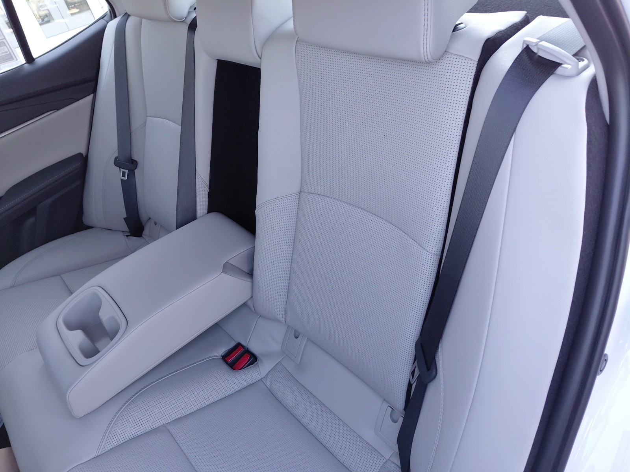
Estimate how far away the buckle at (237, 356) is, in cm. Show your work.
Opposite edges: (230, 348), (248, 366)
Physical span: about 5.5 cm
Span in pixels = sqrt((248 - 230)^2 + (366 - 348)^2) = 25 px
Focal length: about 450 px
Distance = focal length * physical span / span in pixels = 450 * 5.5 / 25 = 99.0 cm
